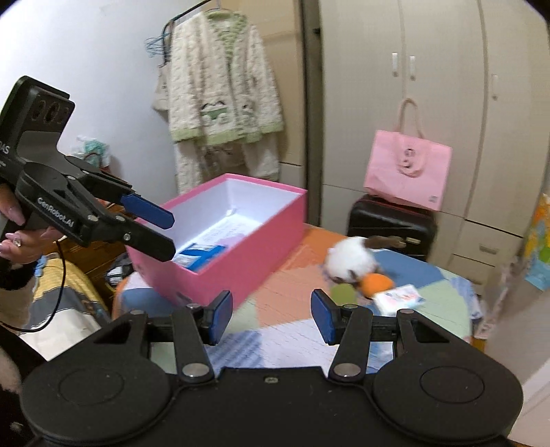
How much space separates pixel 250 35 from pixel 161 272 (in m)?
1.156

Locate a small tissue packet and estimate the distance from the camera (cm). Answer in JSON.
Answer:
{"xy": [399, 297], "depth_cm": 34.8}

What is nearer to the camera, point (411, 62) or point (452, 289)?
point (452, 289)

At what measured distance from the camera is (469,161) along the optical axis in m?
0.759

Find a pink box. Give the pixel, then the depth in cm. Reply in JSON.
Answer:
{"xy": [248, 261], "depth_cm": 36.9}

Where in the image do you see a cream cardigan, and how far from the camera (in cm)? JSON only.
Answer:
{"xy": [220, 89], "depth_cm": 93.3}

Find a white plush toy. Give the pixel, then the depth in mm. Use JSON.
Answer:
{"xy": [351, 261], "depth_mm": 376}

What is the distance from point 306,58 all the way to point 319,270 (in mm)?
759

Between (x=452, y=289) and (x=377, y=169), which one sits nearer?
(x=452, y=289)

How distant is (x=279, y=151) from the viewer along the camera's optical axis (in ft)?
4.489

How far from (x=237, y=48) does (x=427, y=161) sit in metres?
0.933

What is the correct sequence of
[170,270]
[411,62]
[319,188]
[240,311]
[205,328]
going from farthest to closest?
[319,188] > [411,62] > [240,311] > [170,270] > [205,328]

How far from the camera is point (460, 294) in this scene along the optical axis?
366 mm

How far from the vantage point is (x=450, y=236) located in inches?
37.30

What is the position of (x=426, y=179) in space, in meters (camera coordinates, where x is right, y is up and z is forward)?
(0.570, 0.218, 0.798)

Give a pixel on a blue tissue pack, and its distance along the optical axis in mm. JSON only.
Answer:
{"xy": [199, 256], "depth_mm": 402}

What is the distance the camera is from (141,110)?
1266 millimetres

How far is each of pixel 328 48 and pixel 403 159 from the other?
56.6cm

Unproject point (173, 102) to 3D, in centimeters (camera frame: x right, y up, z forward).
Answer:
(-38.7, 54.7, 86.8)

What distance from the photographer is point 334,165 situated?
1116mm

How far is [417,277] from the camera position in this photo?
414mm

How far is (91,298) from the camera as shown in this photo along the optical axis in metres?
0.839
